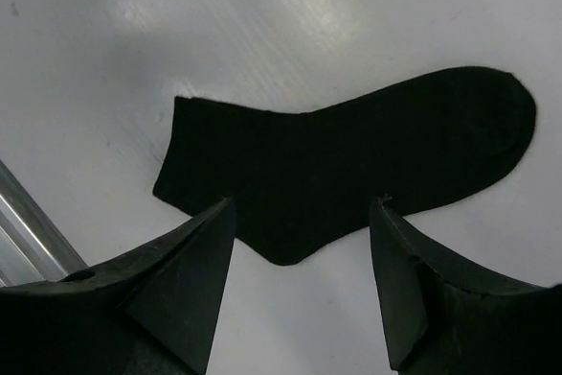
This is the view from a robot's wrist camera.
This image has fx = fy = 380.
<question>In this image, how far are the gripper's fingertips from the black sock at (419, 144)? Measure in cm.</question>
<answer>Approximately 13.4 cm.</answer>
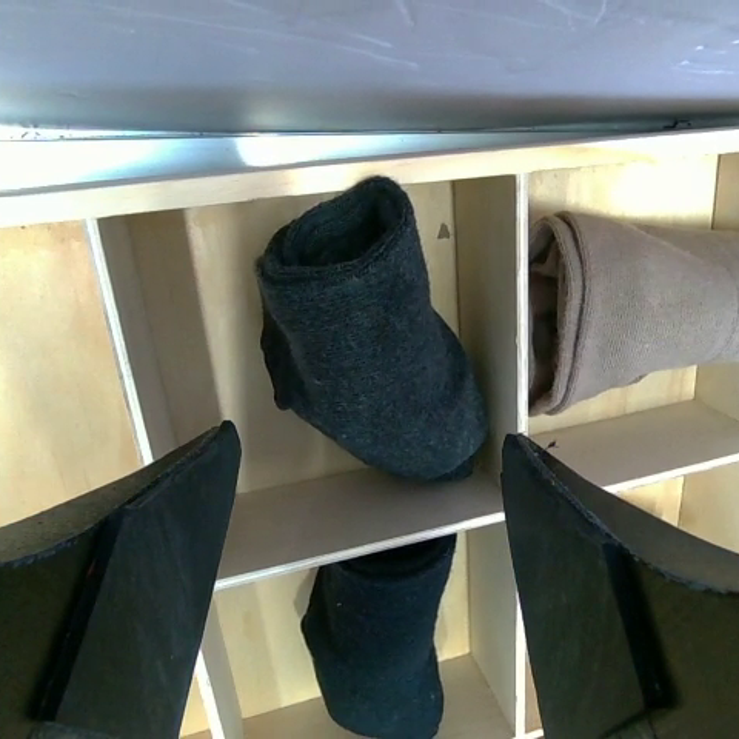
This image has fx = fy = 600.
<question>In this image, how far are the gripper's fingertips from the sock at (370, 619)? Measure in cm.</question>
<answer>Approximately 7.9 cm.</answer>
